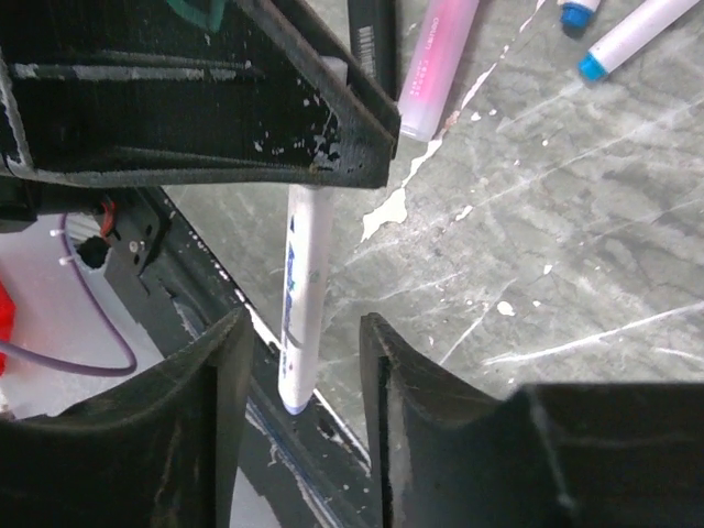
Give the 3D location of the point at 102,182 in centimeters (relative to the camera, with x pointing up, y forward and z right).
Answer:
(1.8, 10.3, -5.6)

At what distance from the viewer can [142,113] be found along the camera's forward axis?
0.343ft

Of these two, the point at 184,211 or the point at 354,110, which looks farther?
the point at 184,211

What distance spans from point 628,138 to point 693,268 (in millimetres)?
60

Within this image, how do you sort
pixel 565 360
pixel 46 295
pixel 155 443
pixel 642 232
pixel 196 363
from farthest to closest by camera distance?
pixel 46 295 → pixel 565 360 → pixel 642 232 → pixel 196 363 → pixel 155 443

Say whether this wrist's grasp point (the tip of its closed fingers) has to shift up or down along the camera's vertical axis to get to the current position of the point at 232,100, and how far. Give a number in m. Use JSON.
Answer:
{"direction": "up", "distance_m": 0.054}

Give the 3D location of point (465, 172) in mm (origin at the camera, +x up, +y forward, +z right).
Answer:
(46, 245, 57)

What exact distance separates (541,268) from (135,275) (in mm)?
338

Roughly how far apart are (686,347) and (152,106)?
0.222 metres

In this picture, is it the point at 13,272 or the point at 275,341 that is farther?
the point at 13,272

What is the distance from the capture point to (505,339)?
0.812 ft

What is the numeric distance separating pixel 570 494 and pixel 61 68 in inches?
4.18

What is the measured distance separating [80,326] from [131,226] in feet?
0.553

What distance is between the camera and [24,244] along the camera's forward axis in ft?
1.771

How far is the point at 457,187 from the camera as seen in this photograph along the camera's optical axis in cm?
24.8

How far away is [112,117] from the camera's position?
10.5cm

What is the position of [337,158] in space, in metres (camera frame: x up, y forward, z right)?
(0.024, 0.111, -0.004)

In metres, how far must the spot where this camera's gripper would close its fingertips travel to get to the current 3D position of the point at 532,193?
0.137

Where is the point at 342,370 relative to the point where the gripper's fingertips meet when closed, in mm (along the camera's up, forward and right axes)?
(-51, 161, 8)

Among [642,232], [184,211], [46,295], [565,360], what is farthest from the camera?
[46,295]

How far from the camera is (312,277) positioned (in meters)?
0.140

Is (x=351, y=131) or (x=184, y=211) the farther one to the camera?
(x=184, y=211)

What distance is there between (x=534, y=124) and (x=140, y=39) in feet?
0.594

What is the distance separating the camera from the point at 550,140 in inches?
8.70

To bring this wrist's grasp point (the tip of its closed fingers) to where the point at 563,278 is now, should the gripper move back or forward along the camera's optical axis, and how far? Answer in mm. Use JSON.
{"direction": "forward", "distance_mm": 79}

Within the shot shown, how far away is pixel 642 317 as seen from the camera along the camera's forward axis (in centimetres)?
21.2

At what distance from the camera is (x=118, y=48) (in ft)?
0.321
